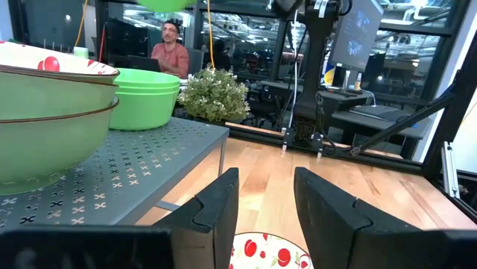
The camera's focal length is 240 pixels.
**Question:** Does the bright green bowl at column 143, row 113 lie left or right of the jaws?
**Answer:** For the bright green bowl at column 143, row 113, it's left.

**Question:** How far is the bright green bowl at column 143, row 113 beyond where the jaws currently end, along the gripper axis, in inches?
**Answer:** I'd say 7.1 inches.

